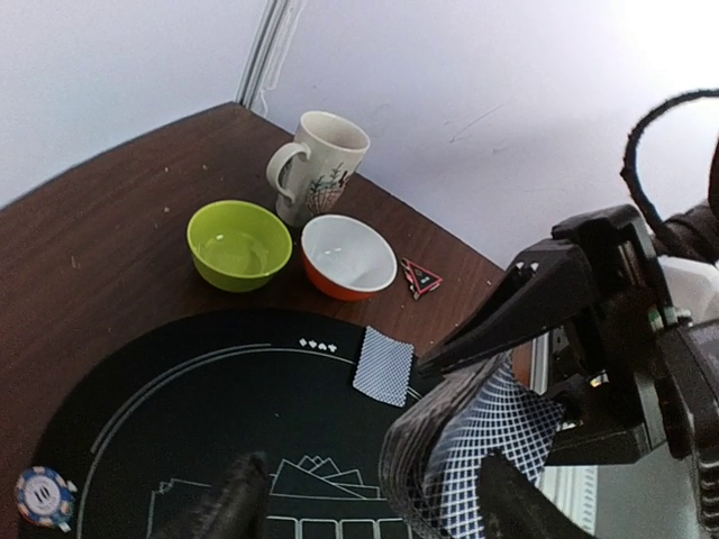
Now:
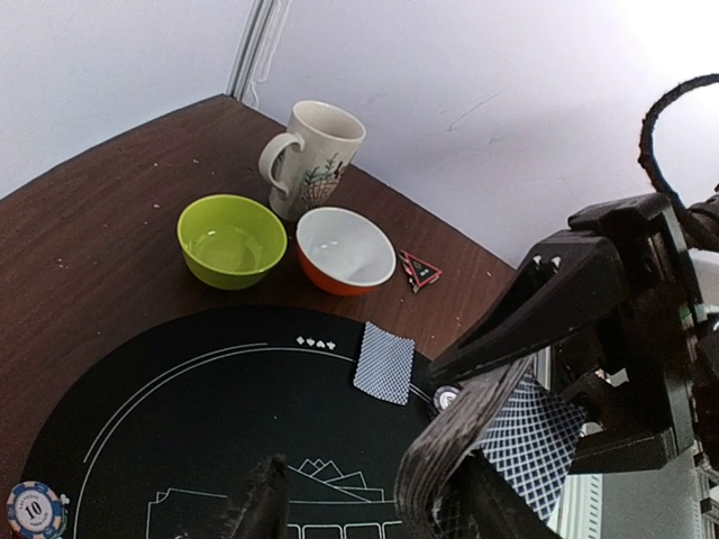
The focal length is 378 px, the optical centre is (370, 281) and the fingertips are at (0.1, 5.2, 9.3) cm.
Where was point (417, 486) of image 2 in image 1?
[399, 461]
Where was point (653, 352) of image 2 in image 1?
[623, 351]
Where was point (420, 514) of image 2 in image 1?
[402, 489]
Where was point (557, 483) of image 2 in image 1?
[534, 472]
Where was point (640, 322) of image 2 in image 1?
[611, 323]
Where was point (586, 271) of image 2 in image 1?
[558, 274]
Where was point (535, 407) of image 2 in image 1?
[514, 403]
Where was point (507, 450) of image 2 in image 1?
[487, 440]
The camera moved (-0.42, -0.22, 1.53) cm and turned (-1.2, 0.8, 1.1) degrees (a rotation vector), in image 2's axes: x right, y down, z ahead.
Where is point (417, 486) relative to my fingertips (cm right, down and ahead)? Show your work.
In image 1: (399, 461)
Lens distortion: too large to triangulate
Depth ≈ 8.8 cm
Right of the camera ≈ 1.2 cm
Down from the camera ≈ 5.3 cm
Offset = (right, down, depth) - fingertips = (1.2, 5.3, 8.8) - (0.1, 5.2, 9.3) = (1.1, 0.1, -0.5) cm
Would closing now pinch that exact spot? yes
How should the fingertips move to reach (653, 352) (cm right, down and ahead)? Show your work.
In image 1: (623, 351)
Lens distortion: too large to triangulate
Depth ≈ 10.2 cm
Right of the camera ≈ 9.6 cm
Down from the camera ≈ 2.4 cm
Offset = (right, down, depth) - fingertips = (9.6, 2.4, 10.2) - (0.1, 5.2, 9.3) = (9.5, -2.8, 0.9) cm
Would closing now pinch that exact spot? no
